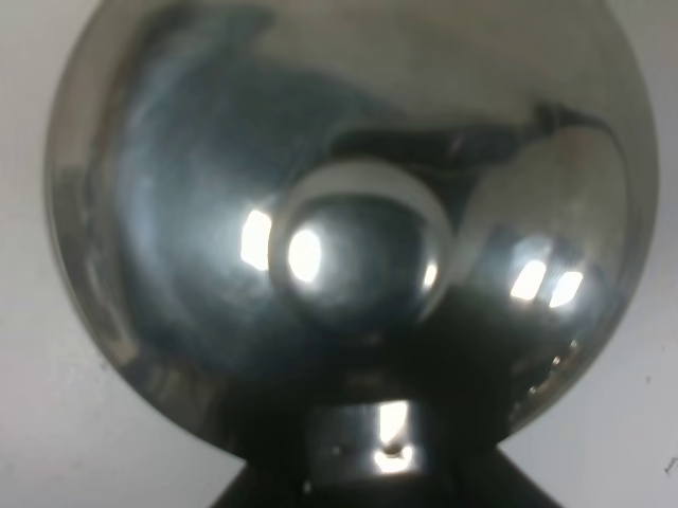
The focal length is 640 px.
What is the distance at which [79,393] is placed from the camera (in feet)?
0.633

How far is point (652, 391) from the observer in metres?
0.197

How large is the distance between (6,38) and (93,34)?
2.5 cm

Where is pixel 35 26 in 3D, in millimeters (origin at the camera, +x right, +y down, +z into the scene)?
(-82, -62, 175)

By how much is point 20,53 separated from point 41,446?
114mm

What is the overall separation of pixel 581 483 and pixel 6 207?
0.188m

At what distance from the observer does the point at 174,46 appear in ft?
0.551

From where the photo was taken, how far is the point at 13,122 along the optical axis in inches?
7.03

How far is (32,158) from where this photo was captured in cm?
17.9

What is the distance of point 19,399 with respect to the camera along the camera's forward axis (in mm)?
193

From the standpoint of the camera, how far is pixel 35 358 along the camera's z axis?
0.191 metres

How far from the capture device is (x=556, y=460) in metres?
0.199

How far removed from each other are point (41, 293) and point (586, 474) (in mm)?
171

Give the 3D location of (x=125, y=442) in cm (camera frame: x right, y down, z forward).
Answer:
(-6.5, 5.6, 19.6)

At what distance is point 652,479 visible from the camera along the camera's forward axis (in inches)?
7.93

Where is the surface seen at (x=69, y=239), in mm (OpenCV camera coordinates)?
(-74, -4, 178)

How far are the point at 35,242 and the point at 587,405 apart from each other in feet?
0.552

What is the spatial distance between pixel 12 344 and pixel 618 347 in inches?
7.01
